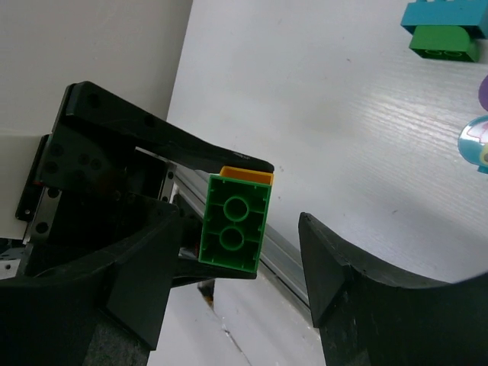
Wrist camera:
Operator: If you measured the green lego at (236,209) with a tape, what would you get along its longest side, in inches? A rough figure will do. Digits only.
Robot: 2
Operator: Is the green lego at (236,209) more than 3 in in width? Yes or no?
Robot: no
